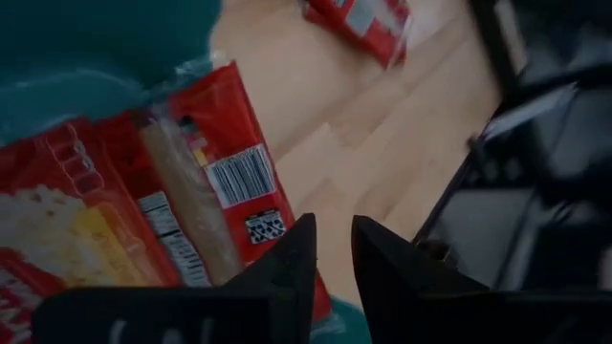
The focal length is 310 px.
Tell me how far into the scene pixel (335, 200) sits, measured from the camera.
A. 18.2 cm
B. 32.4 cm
B.

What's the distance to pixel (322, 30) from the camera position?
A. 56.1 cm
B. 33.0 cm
B.

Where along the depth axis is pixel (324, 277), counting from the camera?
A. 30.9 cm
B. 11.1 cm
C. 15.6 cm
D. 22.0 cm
A.

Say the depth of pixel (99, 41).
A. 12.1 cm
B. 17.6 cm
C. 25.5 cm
B.

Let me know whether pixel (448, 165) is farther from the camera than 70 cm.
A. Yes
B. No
B.

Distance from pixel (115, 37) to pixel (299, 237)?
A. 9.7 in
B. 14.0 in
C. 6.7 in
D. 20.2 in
C.

